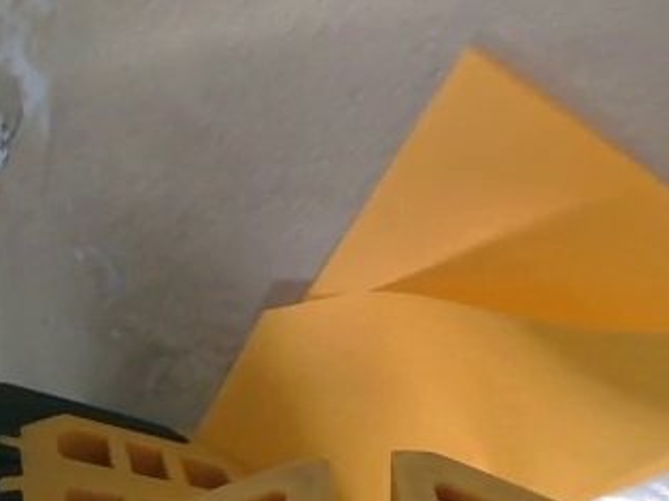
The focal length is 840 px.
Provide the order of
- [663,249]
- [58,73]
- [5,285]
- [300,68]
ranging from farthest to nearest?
[5,285], [58,73], [300,68], [663,249]

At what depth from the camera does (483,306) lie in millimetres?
142

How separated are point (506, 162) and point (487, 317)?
0.027 metres

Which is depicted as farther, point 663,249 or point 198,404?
point 198,404

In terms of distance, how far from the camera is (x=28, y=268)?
0.190 metres

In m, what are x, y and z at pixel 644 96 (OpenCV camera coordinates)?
(0.047, -0.023, 0.123)

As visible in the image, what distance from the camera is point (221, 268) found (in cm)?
16.6

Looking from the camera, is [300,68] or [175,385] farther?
[175,385]

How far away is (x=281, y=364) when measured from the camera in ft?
0.534

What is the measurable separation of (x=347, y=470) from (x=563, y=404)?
0.045 metres

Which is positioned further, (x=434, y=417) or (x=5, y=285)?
(x=5, y=285)

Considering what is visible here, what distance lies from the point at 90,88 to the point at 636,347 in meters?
0.116

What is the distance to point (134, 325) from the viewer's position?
179 mm

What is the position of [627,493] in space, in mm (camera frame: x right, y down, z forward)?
(48, 40, 138)

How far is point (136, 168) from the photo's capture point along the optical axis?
0.558 feet

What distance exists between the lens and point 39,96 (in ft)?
0.584

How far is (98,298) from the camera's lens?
182 mm

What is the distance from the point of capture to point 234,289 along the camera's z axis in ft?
0.543

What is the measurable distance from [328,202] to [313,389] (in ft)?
0.119

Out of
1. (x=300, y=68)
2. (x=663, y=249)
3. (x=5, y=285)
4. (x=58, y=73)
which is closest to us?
(x=663, y=249)

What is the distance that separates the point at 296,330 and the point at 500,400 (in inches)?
1.58

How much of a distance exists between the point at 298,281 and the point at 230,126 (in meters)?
0.032

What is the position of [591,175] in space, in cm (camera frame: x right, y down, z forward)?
(4.0, -1.2, 12.9)
